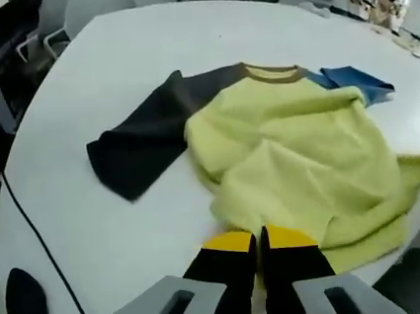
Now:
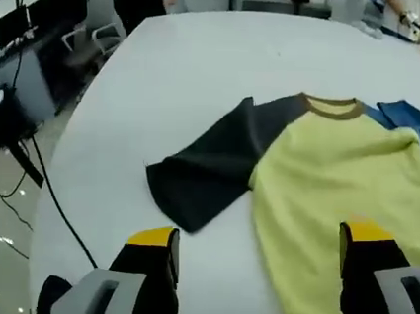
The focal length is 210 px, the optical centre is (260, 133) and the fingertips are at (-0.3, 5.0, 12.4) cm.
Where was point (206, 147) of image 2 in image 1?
[141, 118]
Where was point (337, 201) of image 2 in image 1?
[276, 155]
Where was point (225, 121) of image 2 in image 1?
[156, 94]
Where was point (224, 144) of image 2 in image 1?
[158, 114]
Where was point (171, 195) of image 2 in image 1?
[111, 167]
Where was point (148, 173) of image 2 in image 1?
[89, 151]
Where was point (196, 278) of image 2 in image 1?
[138, 246]
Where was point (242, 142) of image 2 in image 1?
[175, 110]
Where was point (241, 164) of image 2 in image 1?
[176, 129]
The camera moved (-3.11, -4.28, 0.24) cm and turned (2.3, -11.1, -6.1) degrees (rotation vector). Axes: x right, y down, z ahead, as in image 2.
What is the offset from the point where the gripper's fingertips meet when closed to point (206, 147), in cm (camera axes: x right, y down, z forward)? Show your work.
Same point in image 1: (141, 118)
Lens distortion: too large to triangulate
Estimated depth ≈ 26.7 cm
Right of the camera = (x − centre x) × depth / focal length = (206 − 260) × 26.7 / 210 = -6.9 cm
Down from the camera = (y − centre y) × depth / focal length = (147 − 133) × 26.7 / 210 = 1.8 cm
From the fingertips = (right, down, depth) − fingertips = (-6.9, 1.8, 26.7) − (-0.3, 5.0, 12.4) = (-6.6, -3.2, 14.3) cm
Between the fingers? no
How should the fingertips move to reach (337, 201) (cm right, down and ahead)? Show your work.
Same point in image 1: (276, 155)
Lens distortion: too large to triangulate
Estimated depth ≈ 23.4 cm
Right of the camera ≈ 9.4 cm
Down from the camera ≈ 8.4 cm
From the fingertips = (right, down, depth) − fingertips = (9.4, 8.4, 23.4) − (-0.3, 5.0, 12.4) = (9.7, 3.4, 11.0) cm
Between the fingers? no
